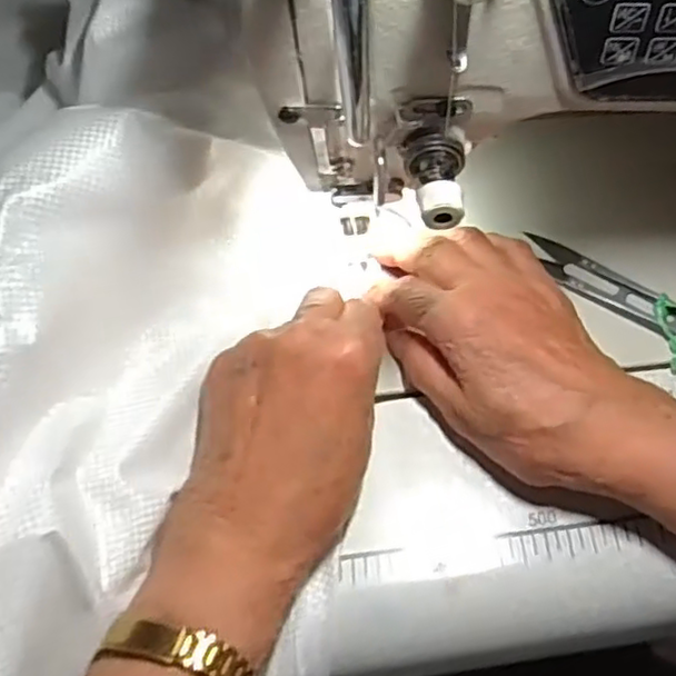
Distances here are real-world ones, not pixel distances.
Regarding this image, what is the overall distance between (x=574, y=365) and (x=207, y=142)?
18.6 cm

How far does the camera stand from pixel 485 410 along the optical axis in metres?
0.31

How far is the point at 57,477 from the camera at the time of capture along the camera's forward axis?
0.954 feet

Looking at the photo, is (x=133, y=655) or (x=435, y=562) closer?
(x=133, y=655)

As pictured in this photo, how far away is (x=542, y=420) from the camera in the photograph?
11.83 inches

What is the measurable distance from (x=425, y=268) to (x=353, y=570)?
13.1 cm

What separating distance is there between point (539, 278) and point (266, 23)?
185 mm

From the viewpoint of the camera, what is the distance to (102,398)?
1.030 feet

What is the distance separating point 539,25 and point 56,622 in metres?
0.26

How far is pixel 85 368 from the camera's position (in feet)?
1.01

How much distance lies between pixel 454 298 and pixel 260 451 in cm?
10.0

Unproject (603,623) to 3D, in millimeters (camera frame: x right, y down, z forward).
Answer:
(113, 115, 319)

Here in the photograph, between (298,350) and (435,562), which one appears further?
(435,562)

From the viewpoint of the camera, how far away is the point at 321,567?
327 mm

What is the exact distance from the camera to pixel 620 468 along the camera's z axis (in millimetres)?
292

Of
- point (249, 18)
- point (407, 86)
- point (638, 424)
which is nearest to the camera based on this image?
point (249, 18)

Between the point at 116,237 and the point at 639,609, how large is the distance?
26.5 centimetres

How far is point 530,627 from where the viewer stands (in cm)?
32.2

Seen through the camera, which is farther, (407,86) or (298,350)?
(298,350)

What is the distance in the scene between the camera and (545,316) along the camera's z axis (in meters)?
0.32

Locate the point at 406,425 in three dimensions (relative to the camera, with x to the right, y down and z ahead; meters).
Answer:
(0.034, 0.037, 0.351)

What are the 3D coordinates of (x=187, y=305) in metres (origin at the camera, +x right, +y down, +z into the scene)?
(-0.063, -0.018, 0.341)

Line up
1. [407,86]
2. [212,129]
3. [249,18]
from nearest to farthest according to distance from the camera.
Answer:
[249,18] → [407,86] → [212,129]
